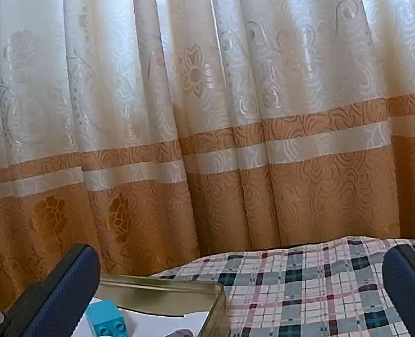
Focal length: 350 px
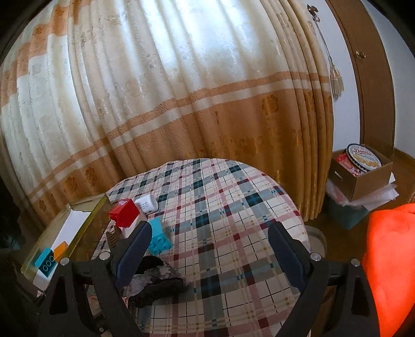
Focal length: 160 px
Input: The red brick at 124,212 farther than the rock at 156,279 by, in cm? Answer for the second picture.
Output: 9.6
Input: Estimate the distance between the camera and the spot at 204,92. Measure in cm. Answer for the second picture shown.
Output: 44.9
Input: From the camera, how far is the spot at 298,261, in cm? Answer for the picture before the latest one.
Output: 41.7
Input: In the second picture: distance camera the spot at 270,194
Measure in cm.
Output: 22.5
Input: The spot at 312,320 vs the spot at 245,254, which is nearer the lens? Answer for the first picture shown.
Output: spot at 312,320
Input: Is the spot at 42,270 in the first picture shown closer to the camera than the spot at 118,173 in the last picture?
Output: No
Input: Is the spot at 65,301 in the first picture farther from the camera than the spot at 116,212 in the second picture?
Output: No
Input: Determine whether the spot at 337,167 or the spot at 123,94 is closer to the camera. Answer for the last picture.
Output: spot at 123,94
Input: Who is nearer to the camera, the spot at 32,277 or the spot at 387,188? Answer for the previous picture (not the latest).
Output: spot at 387,188
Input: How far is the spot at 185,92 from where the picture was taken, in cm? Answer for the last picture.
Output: 46.8
